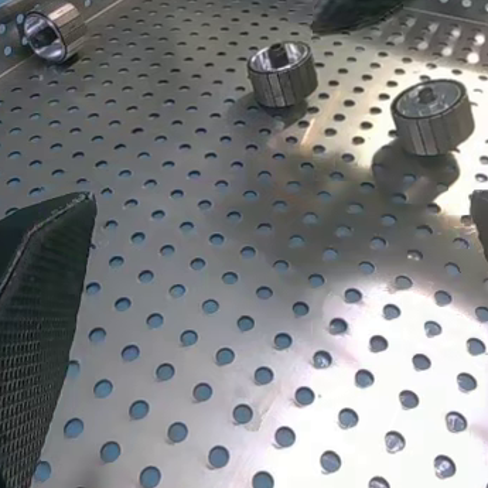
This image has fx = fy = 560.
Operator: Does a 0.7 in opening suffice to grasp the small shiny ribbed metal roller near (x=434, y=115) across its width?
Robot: no
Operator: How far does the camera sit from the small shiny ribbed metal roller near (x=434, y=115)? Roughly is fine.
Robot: 10 in
